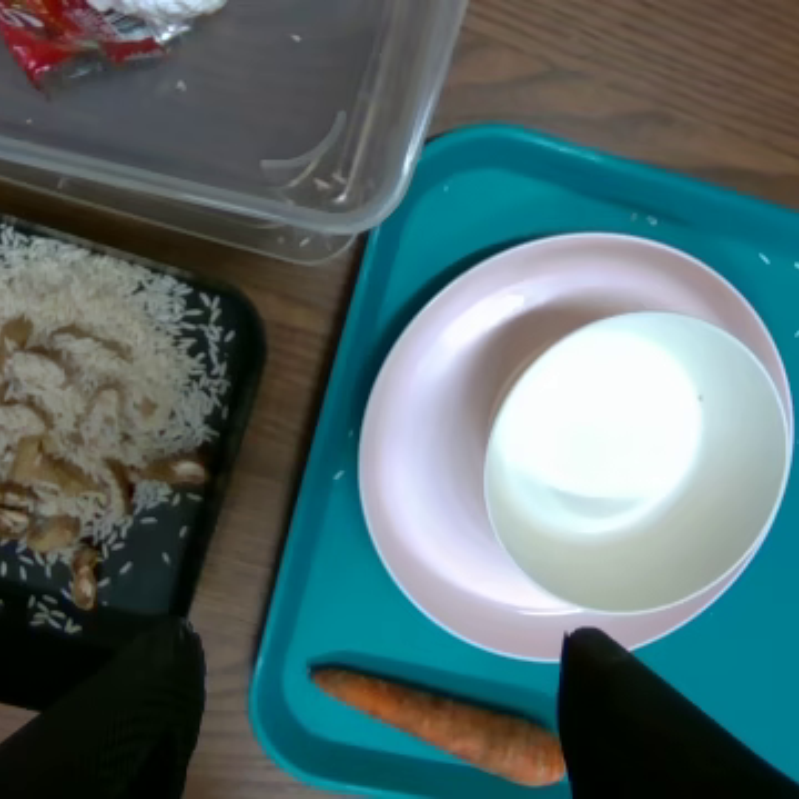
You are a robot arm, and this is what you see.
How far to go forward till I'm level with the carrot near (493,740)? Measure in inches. approx. 6.1 inches
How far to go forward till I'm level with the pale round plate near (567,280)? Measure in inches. approx. 8.4 inches
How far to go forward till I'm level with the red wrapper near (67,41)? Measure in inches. approx. 7.4 inches
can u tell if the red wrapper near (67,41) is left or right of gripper left
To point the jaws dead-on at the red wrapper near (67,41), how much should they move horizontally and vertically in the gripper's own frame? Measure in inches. 4.0 inches to the left, 3.0 inches up
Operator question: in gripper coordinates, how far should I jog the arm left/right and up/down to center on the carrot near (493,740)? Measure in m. 0.050 metres to the right, 0.209 metres down
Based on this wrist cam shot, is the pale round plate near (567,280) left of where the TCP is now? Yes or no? no
